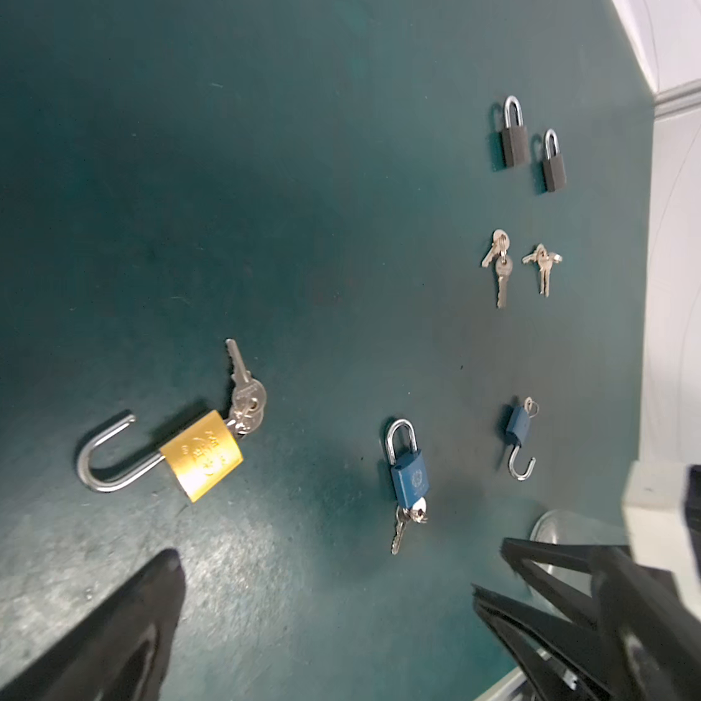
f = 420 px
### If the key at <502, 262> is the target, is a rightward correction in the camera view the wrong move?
No

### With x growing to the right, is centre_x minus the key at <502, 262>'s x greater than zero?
No

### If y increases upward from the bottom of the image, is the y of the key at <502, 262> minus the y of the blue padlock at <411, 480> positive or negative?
Positive

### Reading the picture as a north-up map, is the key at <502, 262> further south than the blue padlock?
No

